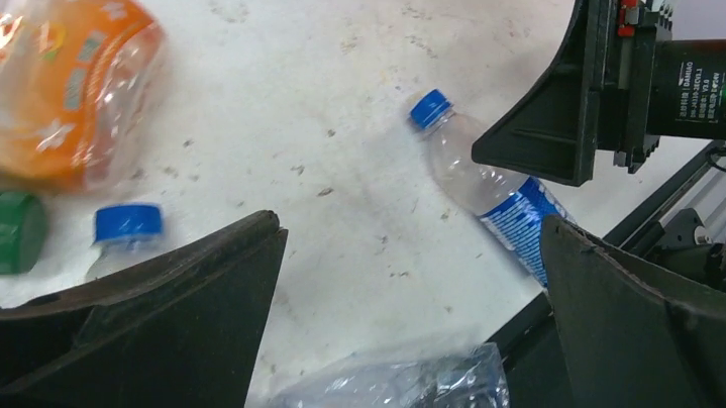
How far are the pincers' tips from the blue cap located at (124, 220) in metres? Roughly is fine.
Around 0.16 meters.
